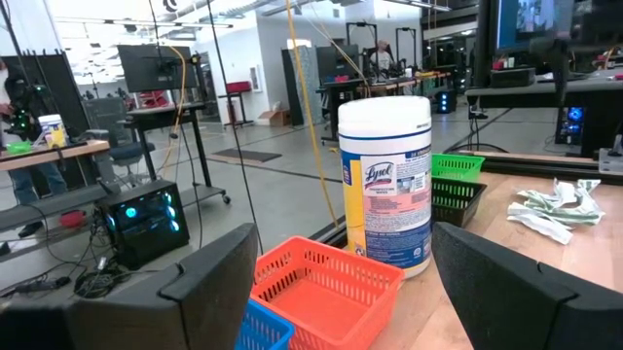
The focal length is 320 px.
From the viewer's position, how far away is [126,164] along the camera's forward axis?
8.906 ft

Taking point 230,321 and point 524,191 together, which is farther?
point 524,191

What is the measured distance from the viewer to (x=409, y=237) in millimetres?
364

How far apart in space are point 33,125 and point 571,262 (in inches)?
102.04

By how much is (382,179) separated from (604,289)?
0.277 m

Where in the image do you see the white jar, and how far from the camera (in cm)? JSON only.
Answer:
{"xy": [384, 180], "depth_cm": 33.7}

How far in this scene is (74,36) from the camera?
415.2 centimetres

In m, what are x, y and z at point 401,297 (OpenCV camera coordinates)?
(0.100, 0.137, 0.360)

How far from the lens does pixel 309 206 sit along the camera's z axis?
8.160 ft

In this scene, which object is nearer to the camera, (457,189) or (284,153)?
(457,189)

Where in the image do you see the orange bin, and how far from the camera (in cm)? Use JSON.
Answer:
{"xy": [326, 286], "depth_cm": 37.9}

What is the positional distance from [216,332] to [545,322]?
7.0 centimetres

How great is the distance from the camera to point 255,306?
27.8 centimetres

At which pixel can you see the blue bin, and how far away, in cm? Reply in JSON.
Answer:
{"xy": [260, 330], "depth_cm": 27.5}

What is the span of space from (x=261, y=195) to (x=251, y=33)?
3854mm

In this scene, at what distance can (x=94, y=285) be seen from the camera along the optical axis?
5.683ft

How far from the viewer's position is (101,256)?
2040 mm

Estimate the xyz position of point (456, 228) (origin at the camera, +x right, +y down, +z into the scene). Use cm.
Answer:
(4.4, 1.6, 9.7)

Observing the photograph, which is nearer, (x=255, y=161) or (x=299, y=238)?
(x=299, y=238)

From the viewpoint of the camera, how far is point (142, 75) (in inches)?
83.04
